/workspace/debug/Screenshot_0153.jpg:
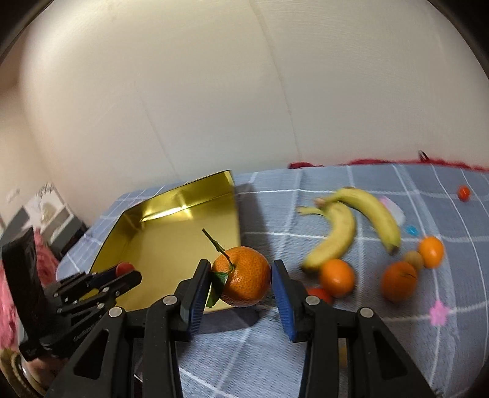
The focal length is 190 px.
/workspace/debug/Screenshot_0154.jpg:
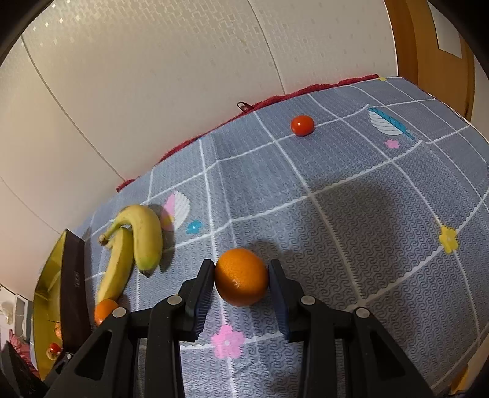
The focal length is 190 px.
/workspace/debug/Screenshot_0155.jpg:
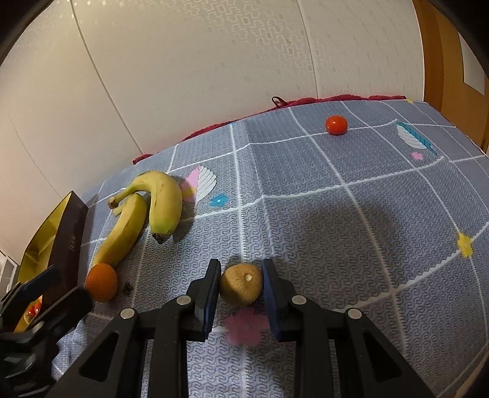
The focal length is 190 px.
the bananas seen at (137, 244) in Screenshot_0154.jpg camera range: 16.8 cm.
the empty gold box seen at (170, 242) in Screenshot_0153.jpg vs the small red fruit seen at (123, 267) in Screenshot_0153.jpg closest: The small red fruit.
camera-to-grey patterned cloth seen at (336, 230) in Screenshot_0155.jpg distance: 13.0 cm.
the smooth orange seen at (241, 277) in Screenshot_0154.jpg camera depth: 10.6 cm.
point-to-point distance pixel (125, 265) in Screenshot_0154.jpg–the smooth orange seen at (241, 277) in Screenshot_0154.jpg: 16.2 cm.
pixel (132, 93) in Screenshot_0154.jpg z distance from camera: 23.7 cm.
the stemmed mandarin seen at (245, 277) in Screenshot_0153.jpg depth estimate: 10.7 cm.
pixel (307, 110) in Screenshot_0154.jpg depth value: 24.6 cm.
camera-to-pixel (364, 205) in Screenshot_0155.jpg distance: 13.4 cm.
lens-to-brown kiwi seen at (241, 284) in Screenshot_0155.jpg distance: 10.4 cm.
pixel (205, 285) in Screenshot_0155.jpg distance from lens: 9.0 cm.
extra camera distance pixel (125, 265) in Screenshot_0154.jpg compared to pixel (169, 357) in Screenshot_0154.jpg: 14.3 cm.
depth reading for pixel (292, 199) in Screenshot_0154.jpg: 17.1 cm.
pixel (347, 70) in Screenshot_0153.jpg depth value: 23.2 cm.
